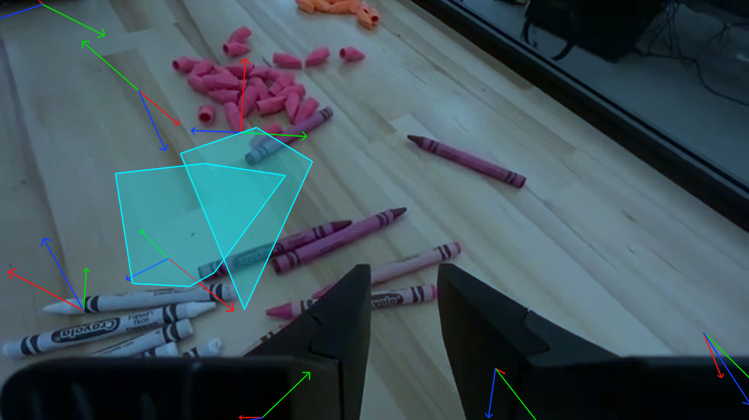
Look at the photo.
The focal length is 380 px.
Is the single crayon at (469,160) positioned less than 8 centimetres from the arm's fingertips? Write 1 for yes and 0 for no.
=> 0
